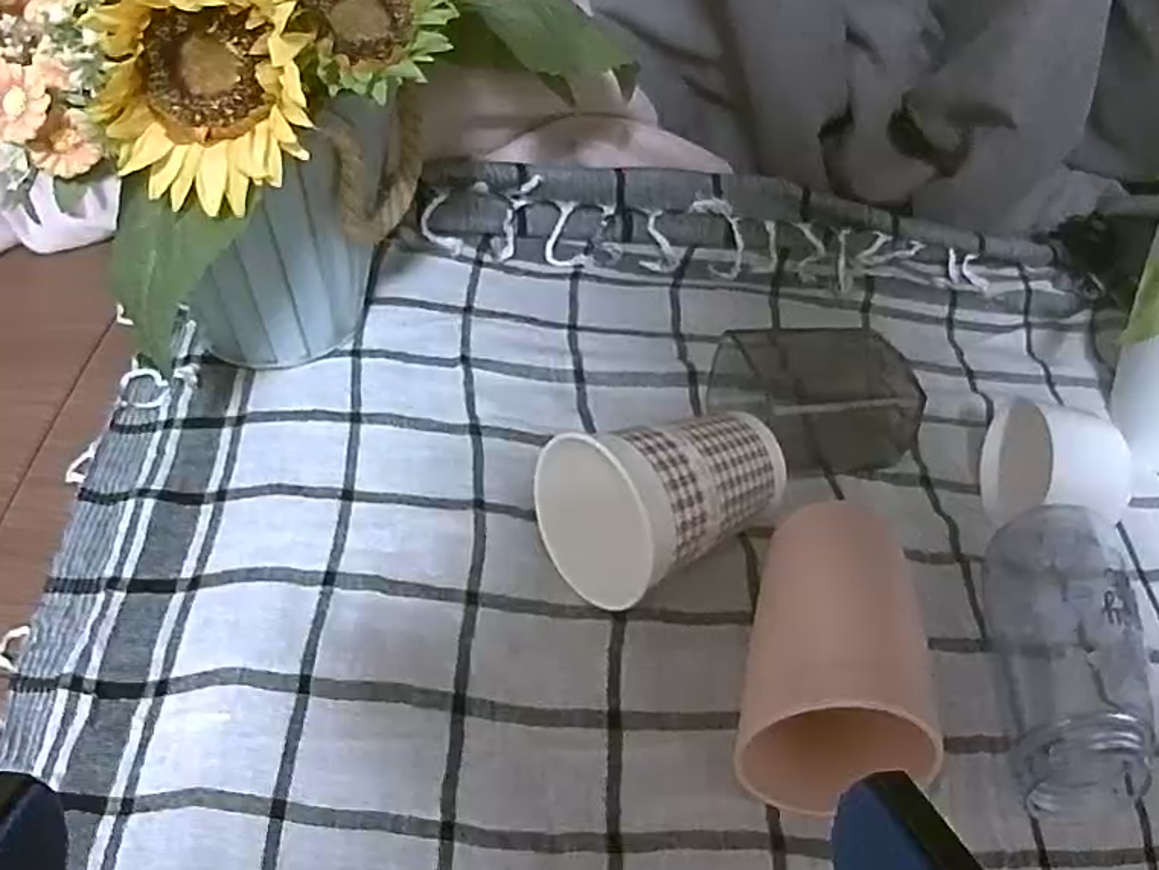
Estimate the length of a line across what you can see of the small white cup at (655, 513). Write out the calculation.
Physical size ≈ 10.7 cm
Edges: (539, 529), (779, 497)
Apparent size = √((779 - 539)² + (529 - 497)²) = 242 px
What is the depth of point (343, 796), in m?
0.33
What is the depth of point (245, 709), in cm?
35.5
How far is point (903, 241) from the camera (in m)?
0.55
